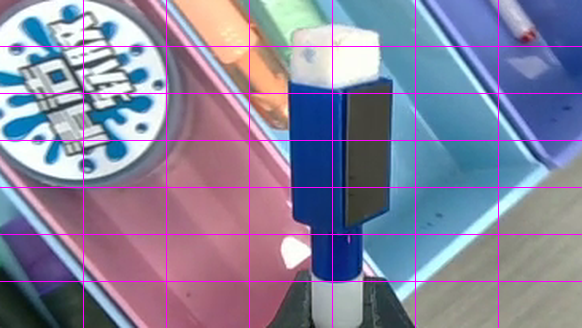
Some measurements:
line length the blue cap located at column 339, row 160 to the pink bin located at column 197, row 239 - 19.9 cm
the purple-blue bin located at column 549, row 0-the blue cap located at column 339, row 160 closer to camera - the blue cap
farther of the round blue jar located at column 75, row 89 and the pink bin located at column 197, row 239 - the pink bin
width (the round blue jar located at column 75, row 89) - 6.1 cm
